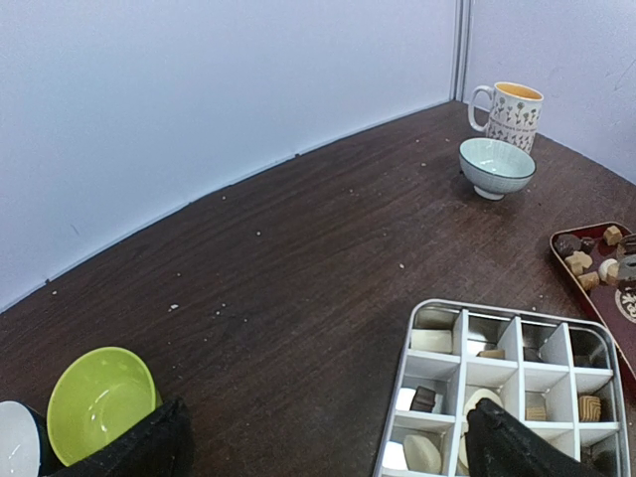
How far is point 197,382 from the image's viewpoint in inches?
10.67

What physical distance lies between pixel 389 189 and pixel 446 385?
0.291 m

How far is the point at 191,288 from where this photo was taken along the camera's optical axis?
354 mm

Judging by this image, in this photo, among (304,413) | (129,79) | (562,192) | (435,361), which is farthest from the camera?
(562,192)

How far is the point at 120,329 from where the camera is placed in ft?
1.033

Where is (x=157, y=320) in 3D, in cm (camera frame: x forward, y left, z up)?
(32.2, 18.2, -7.7)

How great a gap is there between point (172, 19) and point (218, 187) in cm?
27.3

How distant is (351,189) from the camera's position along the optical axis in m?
0.469

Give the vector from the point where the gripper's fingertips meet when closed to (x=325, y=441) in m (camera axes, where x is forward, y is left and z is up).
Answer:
(0.137, 0.002, -0.096)

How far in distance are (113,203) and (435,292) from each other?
0.448 m

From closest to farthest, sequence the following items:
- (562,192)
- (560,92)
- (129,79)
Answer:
(129,79), (562,192), (560,92)

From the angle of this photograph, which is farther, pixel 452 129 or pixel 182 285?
pixel 452 129

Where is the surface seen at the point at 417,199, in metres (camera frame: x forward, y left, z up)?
(0.441, -0.123, 0.067)

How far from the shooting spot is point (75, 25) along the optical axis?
26.5 cm

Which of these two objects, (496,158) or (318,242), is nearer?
(318,242)

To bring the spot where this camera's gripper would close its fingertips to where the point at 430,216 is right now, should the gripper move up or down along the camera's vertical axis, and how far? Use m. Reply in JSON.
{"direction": "up", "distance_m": 0.094}

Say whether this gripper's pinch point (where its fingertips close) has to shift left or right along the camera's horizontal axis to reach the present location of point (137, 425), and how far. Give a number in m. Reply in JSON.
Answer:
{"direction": "left", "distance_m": 0.051}

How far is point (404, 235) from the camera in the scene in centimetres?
39.1

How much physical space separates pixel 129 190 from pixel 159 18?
0.813ft

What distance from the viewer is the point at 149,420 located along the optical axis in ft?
0.242

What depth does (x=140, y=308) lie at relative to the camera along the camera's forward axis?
335 mm

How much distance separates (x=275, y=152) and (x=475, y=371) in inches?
18.38

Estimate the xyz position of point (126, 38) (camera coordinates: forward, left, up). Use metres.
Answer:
(0.318, 0.256, 0.269)

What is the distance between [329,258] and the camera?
1.220 feet

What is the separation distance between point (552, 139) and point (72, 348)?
88.9cm

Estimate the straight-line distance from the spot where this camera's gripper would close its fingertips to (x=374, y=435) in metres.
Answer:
0.169

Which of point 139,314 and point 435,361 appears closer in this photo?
point 435,361
